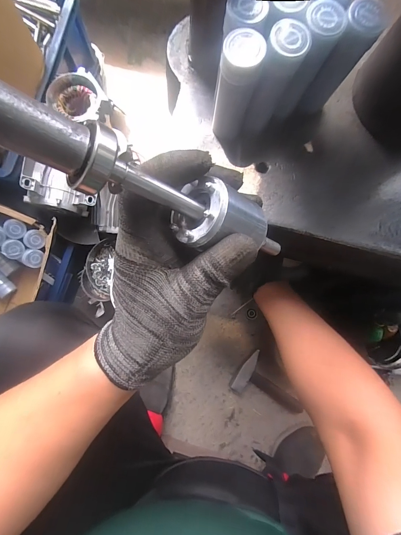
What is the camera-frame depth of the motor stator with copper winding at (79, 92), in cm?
51.9
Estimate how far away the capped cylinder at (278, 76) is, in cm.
27.1
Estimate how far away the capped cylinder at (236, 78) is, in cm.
26.9
